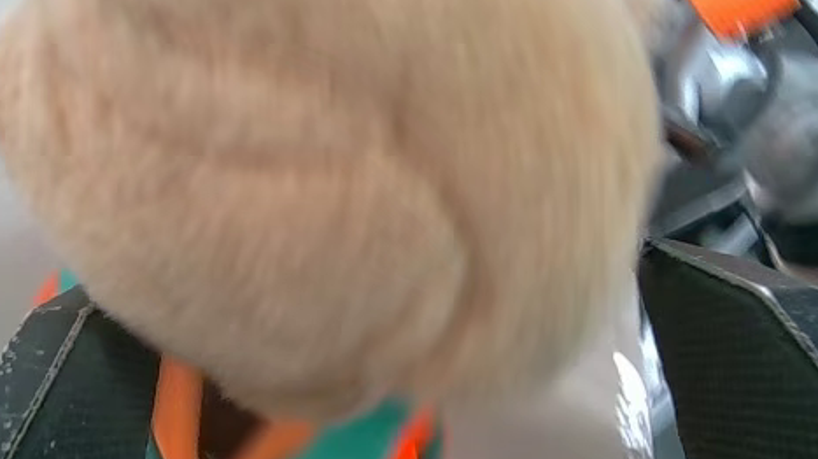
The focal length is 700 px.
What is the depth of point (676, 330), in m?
0.08
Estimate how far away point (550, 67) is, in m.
0.07
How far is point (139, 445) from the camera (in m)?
0.08
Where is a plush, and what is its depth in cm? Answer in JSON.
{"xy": [312, 91], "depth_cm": 6.9}
